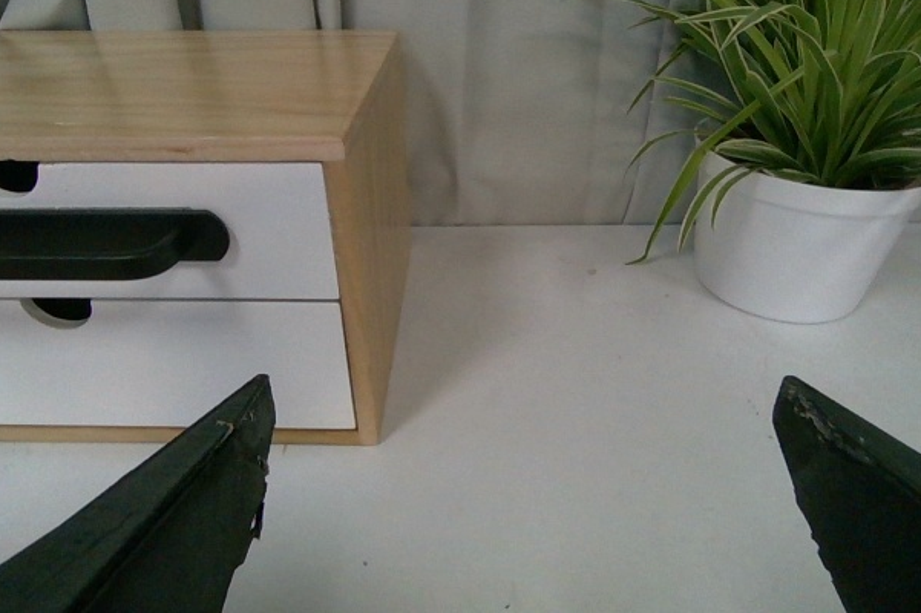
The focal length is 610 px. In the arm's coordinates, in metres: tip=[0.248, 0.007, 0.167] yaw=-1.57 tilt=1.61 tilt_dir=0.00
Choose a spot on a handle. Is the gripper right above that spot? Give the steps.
Handle: at (17, 244)
Where the gripper would land: below the picture
Offset right in the picture ≈ -0.220 m
Offset up in the picture ≈ 0.176 m
Picture right, in the arm's axes = (cos(yaw), sin(yaw)) = (cos(-1.57), sin(-1.57)) = (0.001, -1.000)
Picture up, in the arm's axes = (-sin(yaw), cos(yaw)) = (1.000, 0.001)
Move = offset right × picture right + offset up × picture up = -0.220 × (0.001, -1.000) + 0.176 × (1.000, 0.001) = (0.176, 0.220) m
Goal = tip + move = (0.248, 0.007) + (0.176, 0.220) = (0.424, 0.227) m
Distance to move = √(0.176² + 0.220²) = 0.282 m
Lined up (within 0.02 m)? 0.282 ≥ 0.02, so no
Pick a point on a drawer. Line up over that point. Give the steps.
Drawer: at (149, 363)
Where the gripper would land: below the picture
Offset right in the picture ≈ -0.193 m
Offset up in the picture ≈ 0.204 m
Picture right, in the arm's axes = (cos(yaw), sin(yaw)) = (cos(-1.57), sin(-1.57)) = (0.001, -1.000)
Picture up, in the arm's axes = (-sin(yaw), cos(yaw)) = (1.000, 0.001)
Move = offset right × picture right + offset up × picture up = -0.193 × (0.001, -1.000) + 0.204 × (1.000, 0.001) = (0.204, 0.193) m
Goal = tip + move = (0.248, 0.007) + (0.204, 0.193) = (0.452, 0.200) m
Distance to move = √(0.204² + 0.193²) = 0.281 m
Lined up before the move (within 0.02 m)? 0.281 ≥ 0.02, so no
